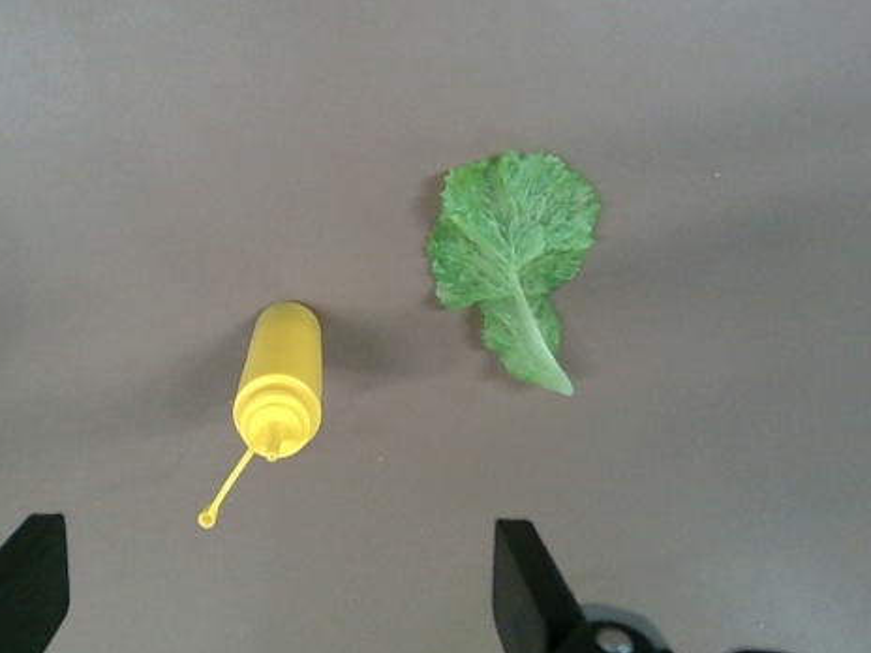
Would moving the green lettuce leaf leftward in the camera view bring it horizontally closer to the yellow squeeze bottle at (278, 404)?
=> Yes.
As seen from the camera, a string stretched from the gripper to the green lettuce leaf would run in which direction, right or left?
=> Right.
If a loop walks image rows from top to bottom, which of the yellow squeeze bottle at (278, 404) or the green lettuce leaf does it hit first?
=> The green lettuce leaf.
Which edge of the photo, right or left, is the yellow squeeze bottle at (278, 404) farther from?
=> Right.
Turn the image a quarter turn counterclockwise. Which of the yellow squeeze bottle at (278, 404) or the green lettuce leaf would then be further right?
=> The yellow squeeze bottle.
